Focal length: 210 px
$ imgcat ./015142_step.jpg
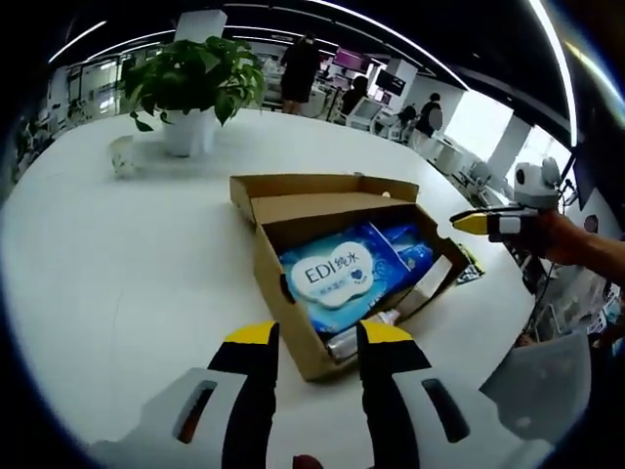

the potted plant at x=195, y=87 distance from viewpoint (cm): 27.0
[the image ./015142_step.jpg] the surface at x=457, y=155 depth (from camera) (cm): 396.5
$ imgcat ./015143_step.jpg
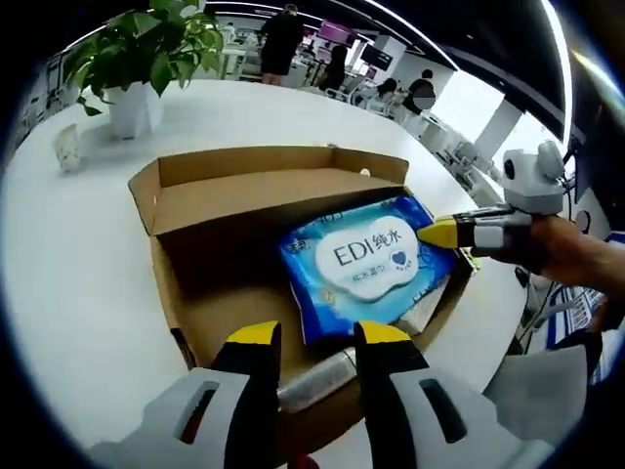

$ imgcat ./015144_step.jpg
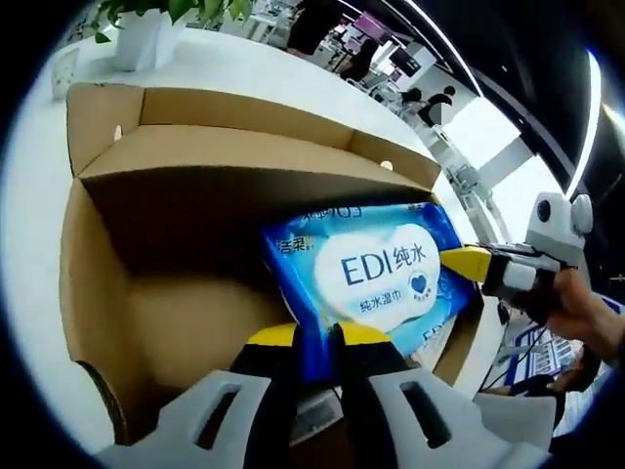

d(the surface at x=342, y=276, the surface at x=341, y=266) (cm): 0.6
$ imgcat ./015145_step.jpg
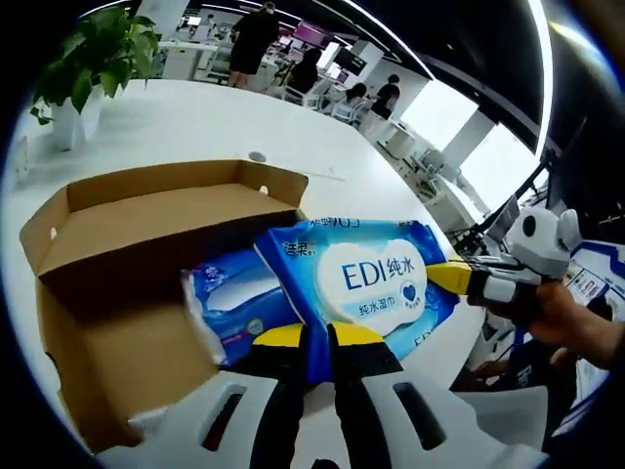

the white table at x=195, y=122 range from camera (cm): 39.2
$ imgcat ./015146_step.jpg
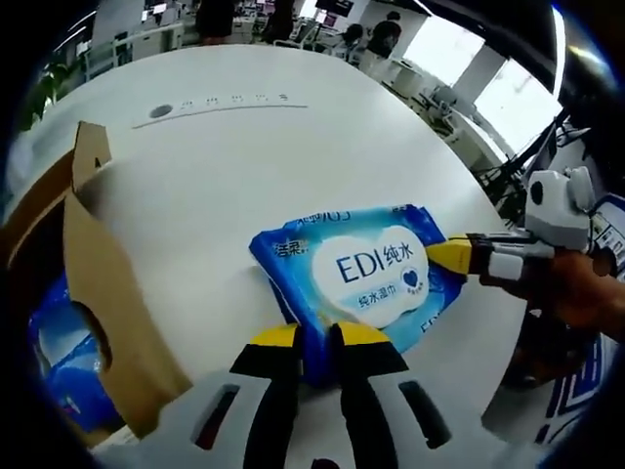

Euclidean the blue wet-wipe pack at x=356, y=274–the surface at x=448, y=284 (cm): 11.0
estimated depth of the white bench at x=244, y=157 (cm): 20.8
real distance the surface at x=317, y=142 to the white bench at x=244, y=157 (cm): 10.6
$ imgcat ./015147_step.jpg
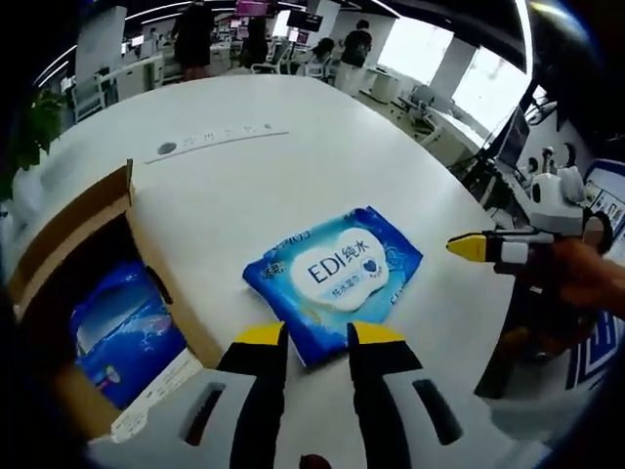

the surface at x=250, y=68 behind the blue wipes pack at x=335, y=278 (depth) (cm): 154.9
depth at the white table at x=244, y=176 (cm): 28.2
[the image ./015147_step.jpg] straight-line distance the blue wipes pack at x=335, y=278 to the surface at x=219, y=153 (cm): 27.7
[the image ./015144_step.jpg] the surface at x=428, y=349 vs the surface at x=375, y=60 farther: surface at x=375, y=60
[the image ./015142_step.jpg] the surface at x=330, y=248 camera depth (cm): 26.9
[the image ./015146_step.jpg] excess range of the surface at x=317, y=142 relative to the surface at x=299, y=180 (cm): 4.8
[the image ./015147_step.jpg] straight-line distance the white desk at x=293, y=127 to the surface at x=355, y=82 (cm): 377.3
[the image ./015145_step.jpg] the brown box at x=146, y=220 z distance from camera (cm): 14.1
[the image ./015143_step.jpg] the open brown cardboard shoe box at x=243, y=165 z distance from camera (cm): 26.8
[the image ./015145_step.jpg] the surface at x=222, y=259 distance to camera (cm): 18.1
